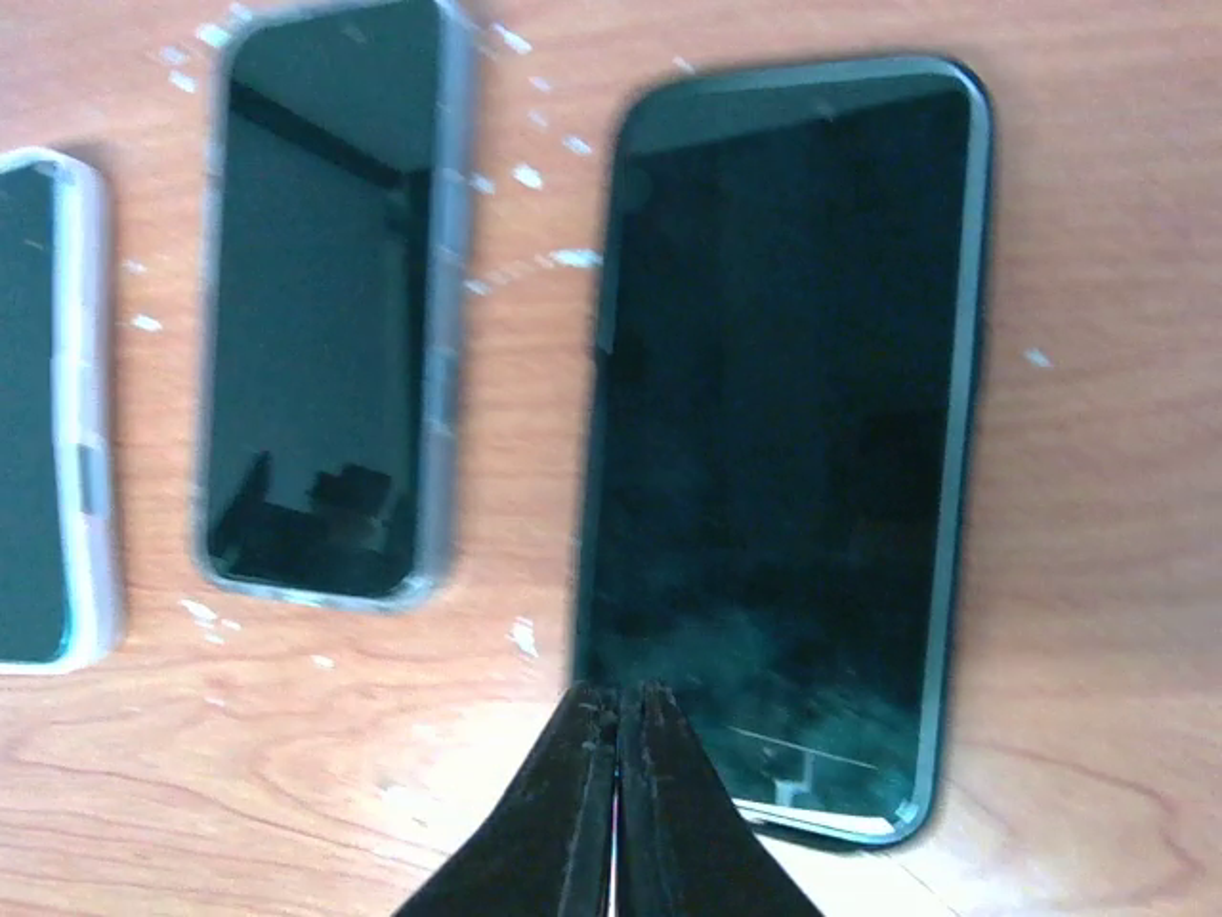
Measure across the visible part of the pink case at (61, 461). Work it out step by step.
Physical size ≈ 14.9 cm
Edge pixels: (61, 153), (61, 673)
Size in pixels = 673 − 153 = 520 px
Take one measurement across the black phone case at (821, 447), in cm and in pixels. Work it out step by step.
Physical size ≈ 7.6 cm
Edge pixels: (587, 428), (968, 460)
Size in pixels = √((968 − 587)² + (460 − 428)²) = 382 px
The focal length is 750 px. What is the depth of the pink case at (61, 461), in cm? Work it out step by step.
Depth = focal length × physical size ÷ size in pixels = 750 × 14.9 ÷ 520 = 21.5 cm
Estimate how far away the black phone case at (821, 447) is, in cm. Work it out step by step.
Depth = focal length × physical size ÷ size in pixels = 750 × 7.6 ÷ 382 = 14.9 cm
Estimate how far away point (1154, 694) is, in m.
0.136
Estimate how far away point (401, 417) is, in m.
0.177
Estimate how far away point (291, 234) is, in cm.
18.9
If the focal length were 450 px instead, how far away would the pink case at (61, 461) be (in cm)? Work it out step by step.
Depth = focal length × physical size ÷ size in pixels = 450 × 14.9 ÷ 520 = 12.9 cm
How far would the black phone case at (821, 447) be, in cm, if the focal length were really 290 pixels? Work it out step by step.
Depth = focal length × physical size ÷ size in pixels = 290 × 7.6 ÷ 382 = 5.8 cm
